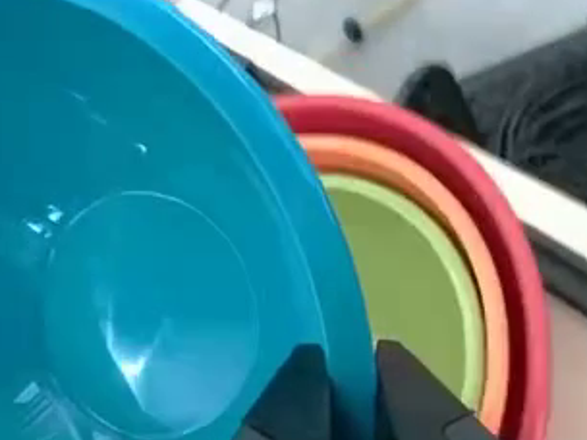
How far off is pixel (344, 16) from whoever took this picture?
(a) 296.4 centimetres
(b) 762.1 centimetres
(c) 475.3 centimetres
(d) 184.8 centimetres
(d)
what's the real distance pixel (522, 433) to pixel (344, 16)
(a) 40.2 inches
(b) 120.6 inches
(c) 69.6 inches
(c)
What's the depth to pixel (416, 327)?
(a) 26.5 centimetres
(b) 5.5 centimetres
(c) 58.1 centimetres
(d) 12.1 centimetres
(a)
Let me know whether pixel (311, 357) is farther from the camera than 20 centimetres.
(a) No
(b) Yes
(a)
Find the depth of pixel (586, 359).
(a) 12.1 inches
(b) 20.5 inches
(a)
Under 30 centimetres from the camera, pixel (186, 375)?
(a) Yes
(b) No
(a)
